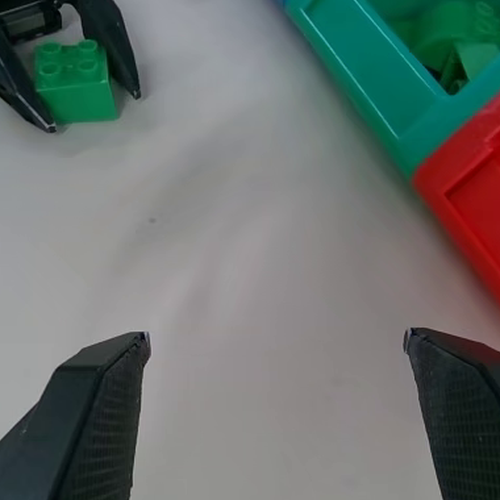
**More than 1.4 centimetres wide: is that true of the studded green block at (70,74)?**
Yes

